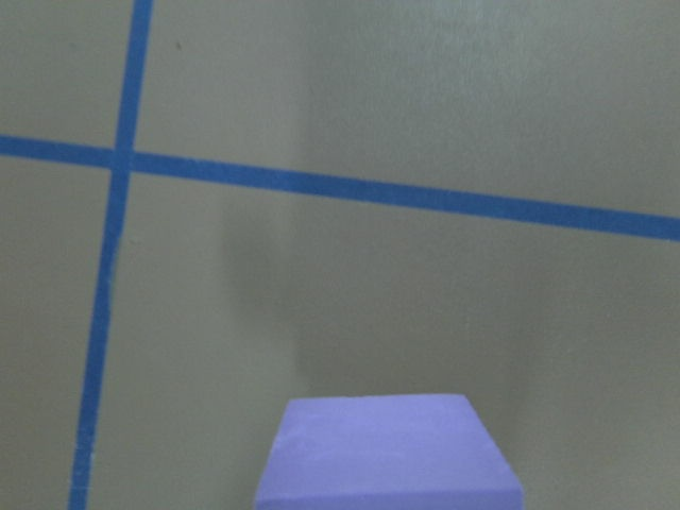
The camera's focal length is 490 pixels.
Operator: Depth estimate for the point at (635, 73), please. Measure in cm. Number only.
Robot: 23.3
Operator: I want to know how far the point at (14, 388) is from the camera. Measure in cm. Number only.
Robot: 25.8
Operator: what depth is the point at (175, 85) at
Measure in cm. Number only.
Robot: 24.9
